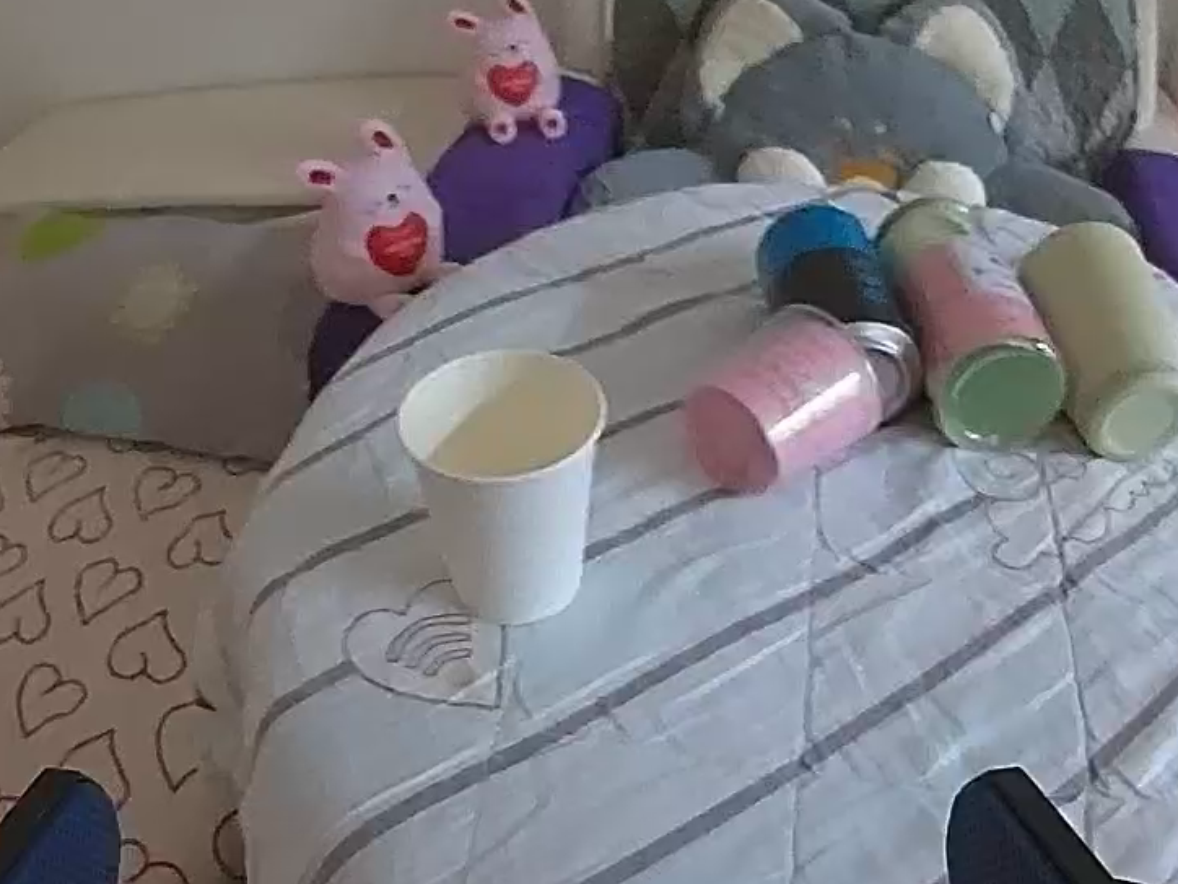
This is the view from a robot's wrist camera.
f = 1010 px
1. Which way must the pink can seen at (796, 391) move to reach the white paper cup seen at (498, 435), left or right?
Left
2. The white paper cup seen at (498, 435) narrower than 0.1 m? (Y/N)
Y
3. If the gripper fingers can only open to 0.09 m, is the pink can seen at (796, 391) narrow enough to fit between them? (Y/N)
Y
